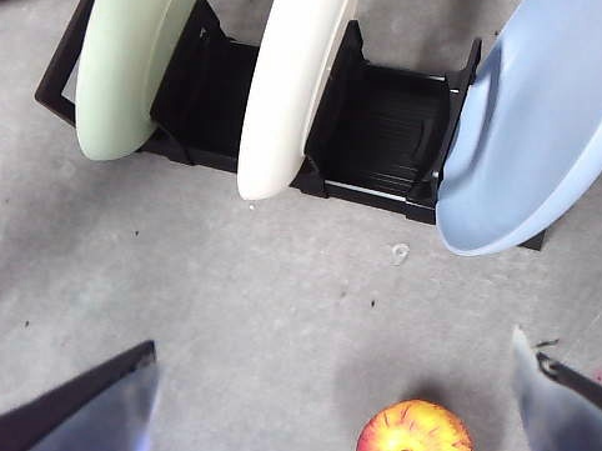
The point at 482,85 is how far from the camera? 16.4 inches.
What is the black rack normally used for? It is normally used to hold dishes upright.
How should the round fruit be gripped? Gently, to avoid bruising it.
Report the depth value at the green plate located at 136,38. 14.3 inches.
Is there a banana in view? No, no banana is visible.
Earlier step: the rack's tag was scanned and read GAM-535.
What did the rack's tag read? The rack's tag read GAM-535.
